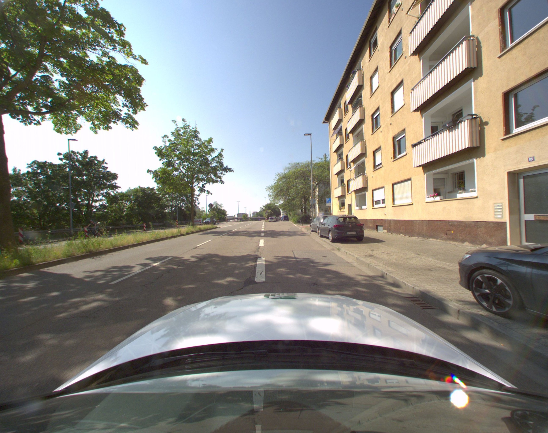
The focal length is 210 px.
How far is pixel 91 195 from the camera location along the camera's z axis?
91.0ft

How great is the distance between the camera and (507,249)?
280 cm

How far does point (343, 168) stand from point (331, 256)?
55.7ft

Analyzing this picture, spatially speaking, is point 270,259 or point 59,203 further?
point 59,203

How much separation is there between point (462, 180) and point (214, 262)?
11.3m

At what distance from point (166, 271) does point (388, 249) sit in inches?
313

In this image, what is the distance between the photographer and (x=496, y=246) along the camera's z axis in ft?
10.1

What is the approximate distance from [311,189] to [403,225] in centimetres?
2689

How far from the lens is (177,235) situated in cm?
1590

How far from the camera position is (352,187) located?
62.3 feet

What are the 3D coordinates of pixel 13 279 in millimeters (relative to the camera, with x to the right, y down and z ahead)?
(-6862, 1641, 5317)

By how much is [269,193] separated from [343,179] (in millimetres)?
20565

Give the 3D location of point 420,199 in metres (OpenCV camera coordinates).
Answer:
(7.21, -0.81, 10.33)

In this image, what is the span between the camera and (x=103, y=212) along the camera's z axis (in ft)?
95.5

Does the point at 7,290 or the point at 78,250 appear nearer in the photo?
the point at 7,290

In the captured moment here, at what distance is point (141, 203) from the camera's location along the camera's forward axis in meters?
34.7

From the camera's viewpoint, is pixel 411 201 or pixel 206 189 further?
pixel 206 189

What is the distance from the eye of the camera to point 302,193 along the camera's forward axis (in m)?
42.1

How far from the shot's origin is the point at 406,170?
1143cm

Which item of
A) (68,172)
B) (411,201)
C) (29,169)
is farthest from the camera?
(68,172)

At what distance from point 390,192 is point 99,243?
617 inches

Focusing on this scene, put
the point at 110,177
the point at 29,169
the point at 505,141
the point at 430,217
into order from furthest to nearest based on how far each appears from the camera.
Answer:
the point at 110,177 > the point at 29,169 > the point at 430,217 > the point at 505,141

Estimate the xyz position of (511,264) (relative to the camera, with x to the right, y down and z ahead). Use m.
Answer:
(3.10, 0.65, 2.72)
